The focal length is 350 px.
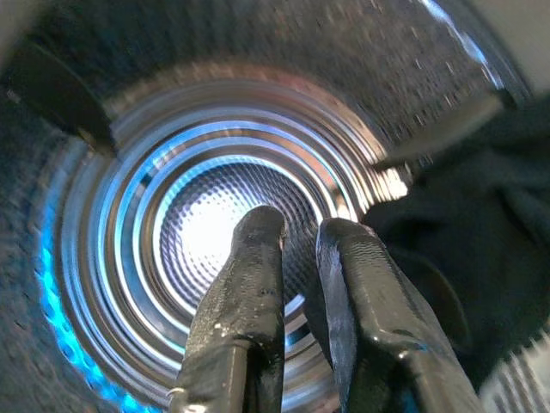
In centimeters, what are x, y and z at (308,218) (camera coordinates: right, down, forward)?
(5.1, 2.4, 60.1)

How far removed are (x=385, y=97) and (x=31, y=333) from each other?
0.594 meters

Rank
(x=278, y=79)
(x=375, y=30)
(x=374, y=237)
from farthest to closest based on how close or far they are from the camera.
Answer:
(x=278, y=79), (x=375, y=30), (x=374, y=237)

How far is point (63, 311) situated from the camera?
19.16 inches

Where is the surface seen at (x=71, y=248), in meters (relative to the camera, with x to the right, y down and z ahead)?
(-0.310, 0.066, 0.520)

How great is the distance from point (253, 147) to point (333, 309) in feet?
1.844

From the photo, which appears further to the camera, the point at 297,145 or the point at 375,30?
the point at 297,145

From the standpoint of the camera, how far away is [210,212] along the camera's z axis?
23.32 inches

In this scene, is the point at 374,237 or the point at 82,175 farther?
the point at 82,175

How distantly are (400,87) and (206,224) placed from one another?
370 mm

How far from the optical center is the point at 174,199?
587 millimetres

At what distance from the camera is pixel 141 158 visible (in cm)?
58.3

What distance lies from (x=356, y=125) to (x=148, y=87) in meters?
0.351

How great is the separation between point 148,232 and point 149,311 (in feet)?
0.411

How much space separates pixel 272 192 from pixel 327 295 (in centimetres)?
53.0

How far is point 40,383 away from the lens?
0.413 m

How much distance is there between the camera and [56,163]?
50.7 centimetres

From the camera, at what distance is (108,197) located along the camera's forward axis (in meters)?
0.562

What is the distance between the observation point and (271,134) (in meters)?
0.624

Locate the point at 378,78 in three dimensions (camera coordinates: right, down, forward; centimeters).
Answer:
(15.2, -18.9, 52.6)

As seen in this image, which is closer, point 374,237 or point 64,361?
point 374,237

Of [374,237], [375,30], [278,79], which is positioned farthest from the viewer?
[278,79]

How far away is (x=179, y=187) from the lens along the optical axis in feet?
1.938
